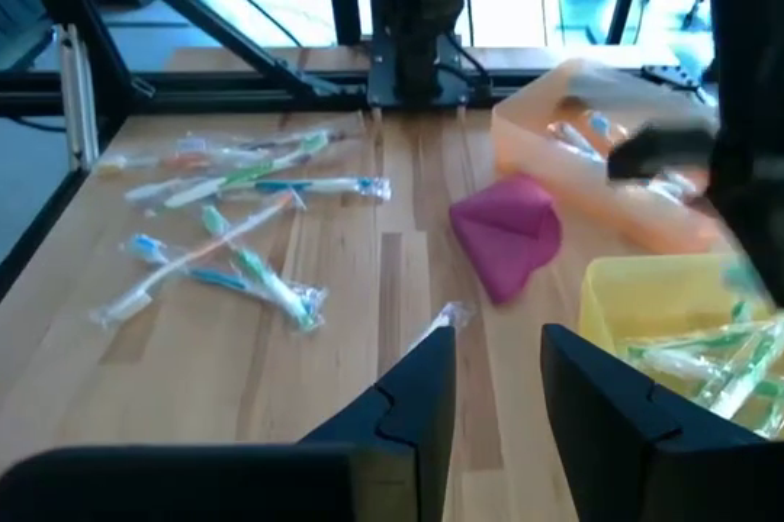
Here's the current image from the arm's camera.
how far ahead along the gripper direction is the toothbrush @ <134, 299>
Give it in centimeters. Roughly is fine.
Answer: 25
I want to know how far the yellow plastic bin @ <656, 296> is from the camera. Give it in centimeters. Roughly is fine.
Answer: 39
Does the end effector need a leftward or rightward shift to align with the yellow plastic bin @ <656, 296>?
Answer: right
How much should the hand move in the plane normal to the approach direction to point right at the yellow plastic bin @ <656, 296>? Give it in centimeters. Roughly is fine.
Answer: right: 15; down: 11
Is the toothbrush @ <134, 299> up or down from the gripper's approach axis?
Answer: down
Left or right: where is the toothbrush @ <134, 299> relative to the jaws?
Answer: left
